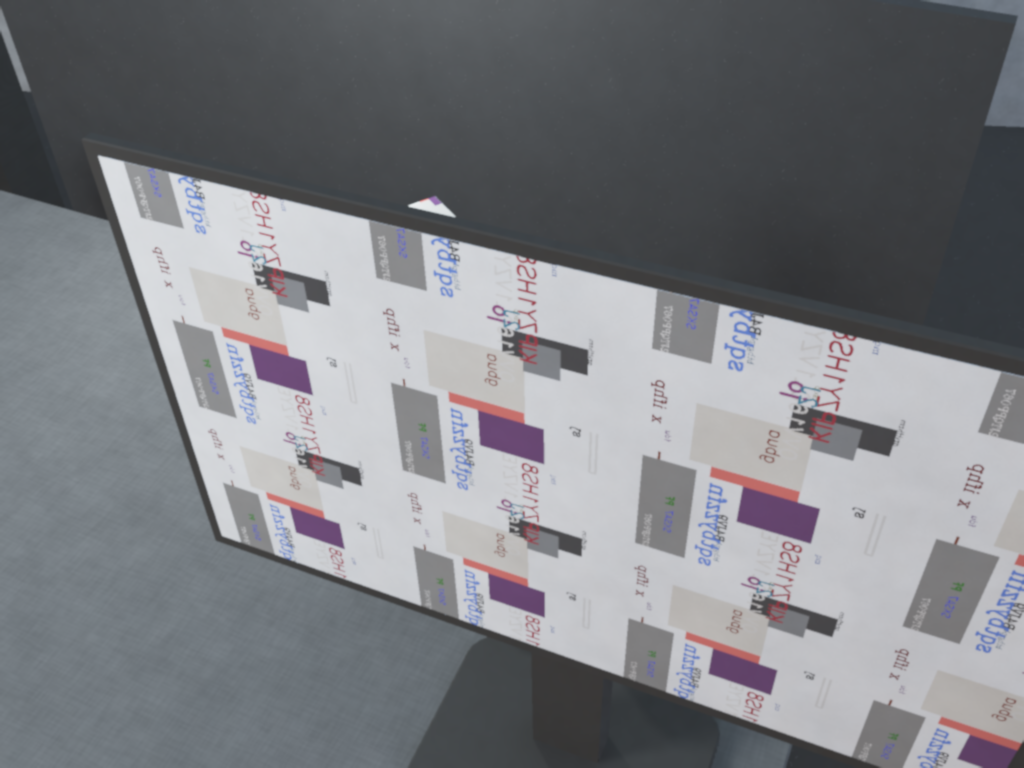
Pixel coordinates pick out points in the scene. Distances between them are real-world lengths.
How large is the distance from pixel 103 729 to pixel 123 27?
3.770 feet

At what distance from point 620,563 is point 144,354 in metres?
0.760

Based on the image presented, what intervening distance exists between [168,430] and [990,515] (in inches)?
33.82

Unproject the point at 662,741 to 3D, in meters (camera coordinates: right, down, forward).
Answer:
(0.119, 0.284, 0.875)

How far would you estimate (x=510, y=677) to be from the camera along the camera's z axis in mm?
920

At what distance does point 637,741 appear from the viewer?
0.876m

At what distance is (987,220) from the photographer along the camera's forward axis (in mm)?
2974

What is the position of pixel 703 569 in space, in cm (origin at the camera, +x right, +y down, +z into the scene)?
(11.1, 10.7, 63.7)

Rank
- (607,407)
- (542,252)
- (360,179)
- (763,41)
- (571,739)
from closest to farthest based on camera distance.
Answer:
(542,252), (607,407), (571,739), (763,41), (360,179)

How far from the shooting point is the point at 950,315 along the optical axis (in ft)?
8.844

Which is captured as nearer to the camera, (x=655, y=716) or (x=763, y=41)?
(x=655, y=716)

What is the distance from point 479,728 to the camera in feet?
2.911

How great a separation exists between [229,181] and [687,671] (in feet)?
1.358

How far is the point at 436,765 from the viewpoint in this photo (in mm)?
865

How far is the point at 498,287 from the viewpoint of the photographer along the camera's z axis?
0.555m

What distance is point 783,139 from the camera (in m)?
1.326

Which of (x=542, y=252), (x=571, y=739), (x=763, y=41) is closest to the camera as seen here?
(x=542, y=252)

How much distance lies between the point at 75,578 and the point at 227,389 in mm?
416

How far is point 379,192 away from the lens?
65.55 inches

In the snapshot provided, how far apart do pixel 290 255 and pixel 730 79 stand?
2.788 feet

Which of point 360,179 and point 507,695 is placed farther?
point 360,179

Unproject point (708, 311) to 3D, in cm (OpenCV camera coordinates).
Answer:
(9.1, -3.4, 51.1)

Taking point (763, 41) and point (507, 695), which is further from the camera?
point (763, 41)
